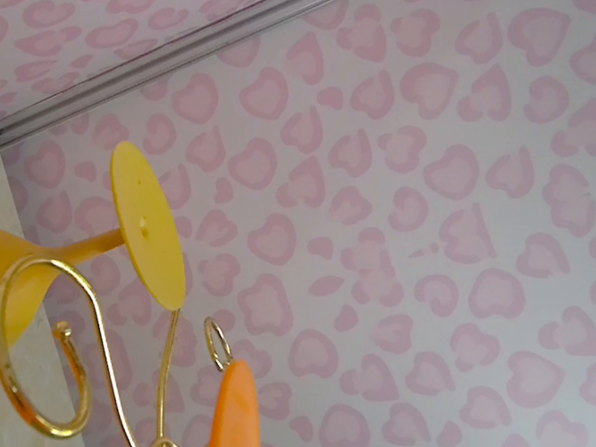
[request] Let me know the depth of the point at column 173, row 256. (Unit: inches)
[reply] 10.2 inches
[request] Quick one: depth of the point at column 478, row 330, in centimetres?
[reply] 81.3 centimetres
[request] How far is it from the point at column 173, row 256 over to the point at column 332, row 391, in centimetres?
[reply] 60.5 centimetres
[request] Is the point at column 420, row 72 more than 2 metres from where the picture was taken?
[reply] No
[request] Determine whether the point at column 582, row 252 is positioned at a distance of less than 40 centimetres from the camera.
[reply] No
